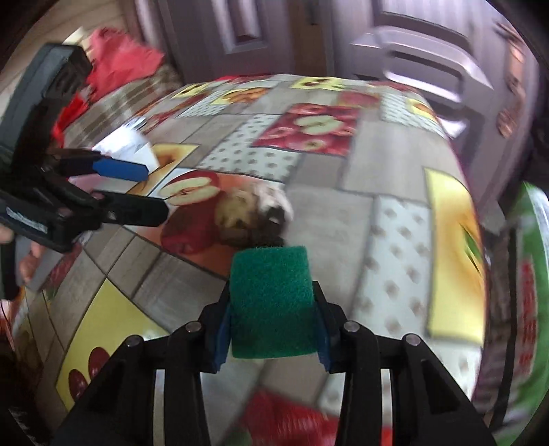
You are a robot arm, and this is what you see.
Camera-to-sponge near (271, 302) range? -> 4 inches.
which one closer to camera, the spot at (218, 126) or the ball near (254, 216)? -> The ball near (254, 216).
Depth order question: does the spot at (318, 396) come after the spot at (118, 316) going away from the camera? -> No.
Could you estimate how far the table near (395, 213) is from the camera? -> 6 inches.
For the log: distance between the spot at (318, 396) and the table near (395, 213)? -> 5 inches.
